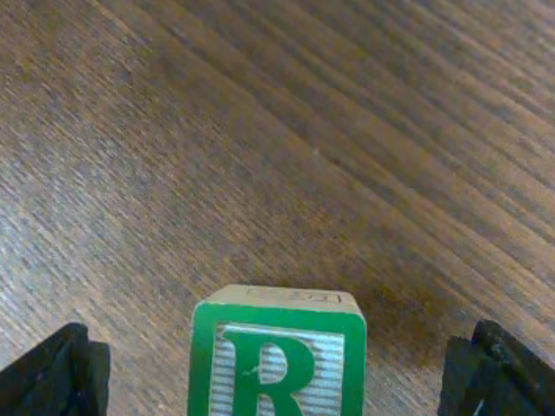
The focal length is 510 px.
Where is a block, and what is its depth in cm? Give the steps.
Position in the image: (278, 347)
Endpoints: (189, 367), (365, 375)
Size in the image = √((365 − 189)² + (375 − 367)²) = 176 px
True size ≈ 3.1 cm
Depth = focal length × true size / size in the image = 510 × 3.1 / 176 = 9.0 cm
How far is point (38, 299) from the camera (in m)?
0.125
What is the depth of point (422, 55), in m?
0.121
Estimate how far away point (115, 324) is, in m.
0.122
